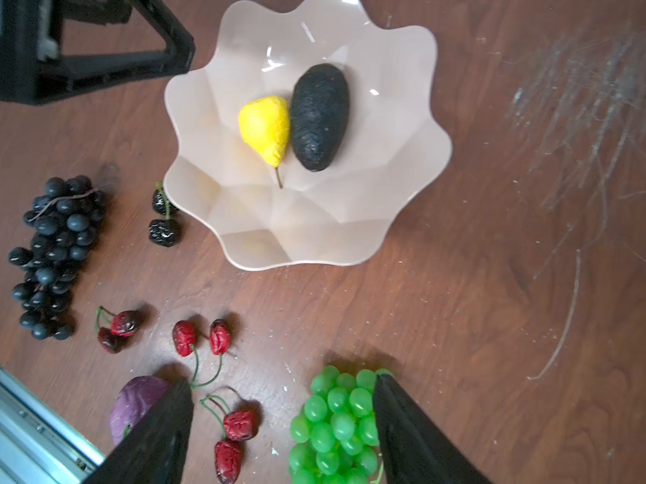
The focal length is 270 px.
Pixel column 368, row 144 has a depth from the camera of 27.7 cm.
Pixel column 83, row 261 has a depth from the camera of 29.6 cm.
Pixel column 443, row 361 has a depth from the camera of 27.0 cm.
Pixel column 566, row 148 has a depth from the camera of 28.9 cm.
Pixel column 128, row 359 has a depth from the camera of 28.0 cm.
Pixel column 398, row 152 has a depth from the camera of 25.7 cm.
